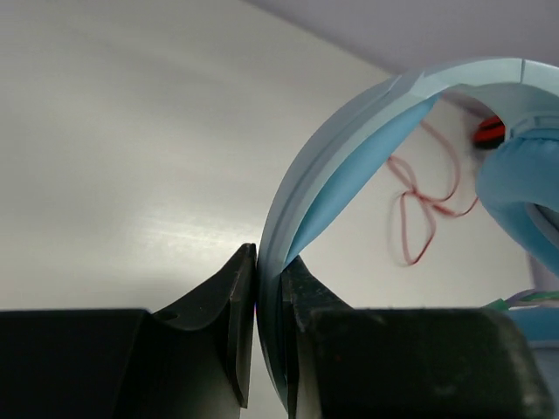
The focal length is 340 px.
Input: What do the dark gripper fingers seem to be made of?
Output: Black plastic or rubber
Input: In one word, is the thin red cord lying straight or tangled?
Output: Tangled
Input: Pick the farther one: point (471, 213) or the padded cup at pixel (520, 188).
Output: point (471, 213)
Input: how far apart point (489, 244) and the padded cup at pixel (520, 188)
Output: 56.8 cm
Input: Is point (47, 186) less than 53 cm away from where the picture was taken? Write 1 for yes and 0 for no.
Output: 1
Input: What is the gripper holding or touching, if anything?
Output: It is gripping the curved, pale band of what looks like a pair of headphones.
